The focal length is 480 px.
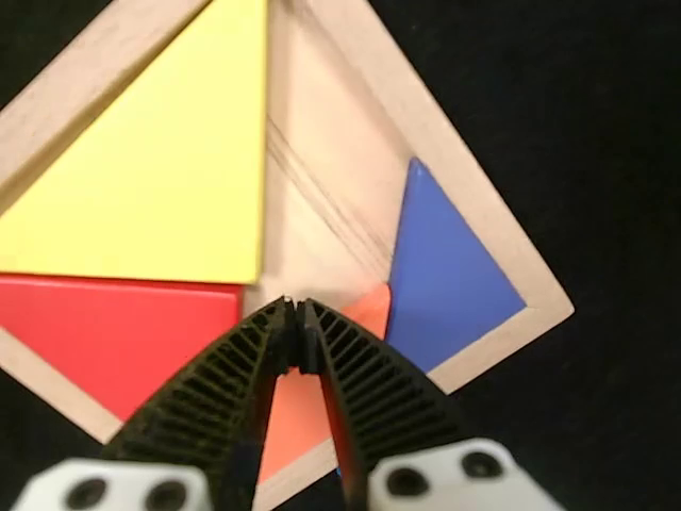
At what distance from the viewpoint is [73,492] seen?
71 mm

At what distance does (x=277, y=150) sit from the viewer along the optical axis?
11.4 centimetres

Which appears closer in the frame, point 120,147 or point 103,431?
point 120,147

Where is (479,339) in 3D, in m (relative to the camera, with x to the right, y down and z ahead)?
(0.039, 0.025, 0.131)

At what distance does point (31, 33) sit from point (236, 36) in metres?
0.044

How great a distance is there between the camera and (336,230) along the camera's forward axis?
0.122 m

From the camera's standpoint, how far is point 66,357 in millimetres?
126

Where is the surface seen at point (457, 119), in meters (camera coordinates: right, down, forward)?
(0.029, -0.030, 0.115)

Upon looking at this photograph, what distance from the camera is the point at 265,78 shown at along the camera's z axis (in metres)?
0.106

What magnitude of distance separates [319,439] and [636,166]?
0.113m

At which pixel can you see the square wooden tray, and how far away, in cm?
[468, 213], 11.7 cm

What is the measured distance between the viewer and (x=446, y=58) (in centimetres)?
10.9

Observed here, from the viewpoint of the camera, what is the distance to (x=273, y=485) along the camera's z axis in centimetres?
14.8

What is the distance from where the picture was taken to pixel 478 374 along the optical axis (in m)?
0.136

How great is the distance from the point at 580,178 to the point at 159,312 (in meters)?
0.111

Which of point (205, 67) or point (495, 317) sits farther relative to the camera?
point (495, 317)

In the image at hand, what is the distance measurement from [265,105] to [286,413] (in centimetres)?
8.5

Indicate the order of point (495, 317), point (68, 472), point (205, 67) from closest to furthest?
point (68, 472) → point (205, 67) → point (495, 317)
